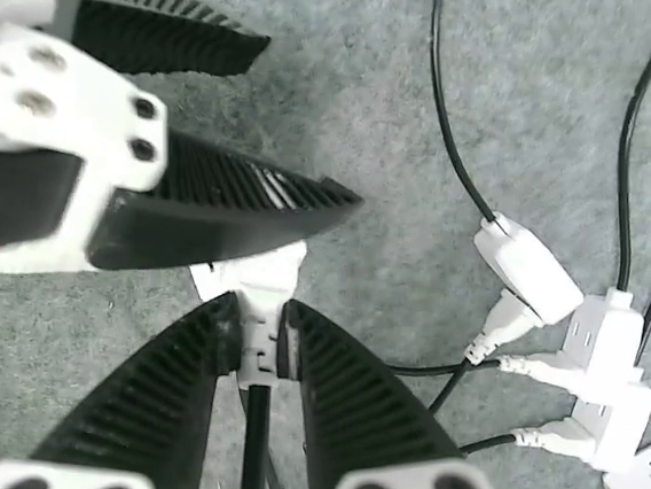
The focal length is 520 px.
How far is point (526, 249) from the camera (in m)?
0.228
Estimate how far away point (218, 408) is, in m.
0.256
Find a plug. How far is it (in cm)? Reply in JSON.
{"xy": [519, 258], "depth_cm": 22.9}
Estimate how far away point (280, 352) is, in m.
0.125
